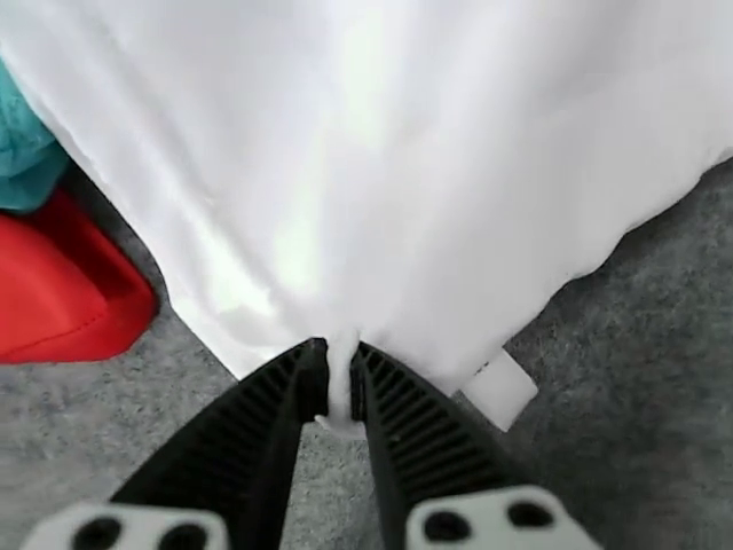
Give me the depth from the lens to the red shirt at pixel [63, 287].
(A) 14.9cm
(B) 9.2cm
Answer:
A
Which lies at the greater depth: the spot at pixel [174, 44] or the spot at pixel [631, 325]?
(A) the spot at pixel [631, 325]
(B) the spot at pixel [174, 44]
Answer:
A
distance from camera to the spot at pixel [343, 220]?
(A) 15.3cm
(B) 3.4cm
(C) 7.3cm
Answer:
A
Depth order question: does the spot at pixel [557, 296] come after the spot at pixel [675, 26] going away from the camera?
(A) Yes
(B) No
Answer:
A
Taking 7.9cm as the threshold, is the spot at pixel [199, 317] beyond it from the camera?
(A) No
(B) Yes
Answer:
B
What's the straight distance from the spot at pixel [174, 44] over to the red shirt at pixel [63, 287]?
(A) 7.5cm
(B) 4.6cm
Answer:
A
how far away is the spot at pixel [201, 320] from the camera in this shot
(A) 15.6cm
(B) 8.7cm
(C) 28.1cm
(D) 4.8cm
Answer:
A
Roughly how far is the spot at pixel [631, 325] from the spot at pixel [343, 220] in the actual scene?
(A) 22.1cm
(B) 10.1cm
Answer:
B
